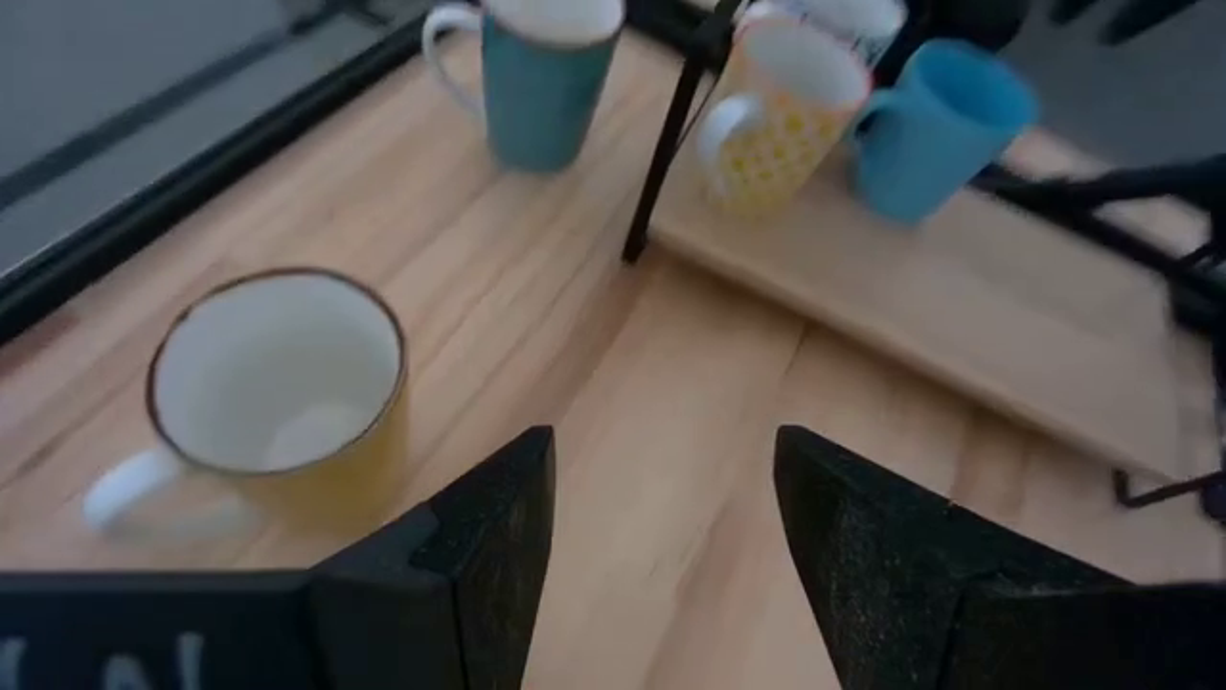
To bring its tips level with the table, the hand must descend 251 millimetres.
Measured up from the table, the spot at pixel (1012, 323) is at 43 millimetres.
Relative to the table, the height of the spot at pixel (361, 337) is 113 millimetres.
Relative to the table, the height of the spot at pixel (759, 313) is 0 millimetres.
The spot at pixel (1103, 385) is 44 millimetres above the table.
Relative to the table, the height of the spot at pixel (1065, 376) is 44 millimetres.
